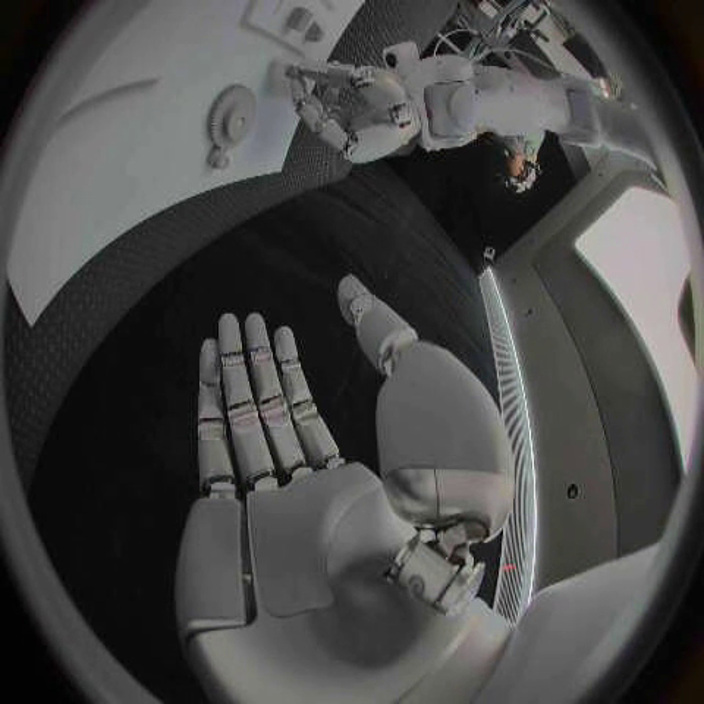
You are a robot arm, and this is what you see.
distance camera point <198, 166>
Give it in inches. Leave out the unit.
5.7

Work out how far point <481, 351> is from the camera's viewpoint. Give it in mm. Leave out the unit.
1708

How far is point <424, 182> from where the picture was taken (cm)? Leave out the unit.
231.8

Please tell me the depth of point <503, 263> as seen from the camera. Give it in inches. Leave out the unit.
86.2

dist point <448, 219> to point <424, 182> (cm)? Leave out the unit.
55.7

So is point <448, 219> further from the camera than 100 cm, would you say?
Yes

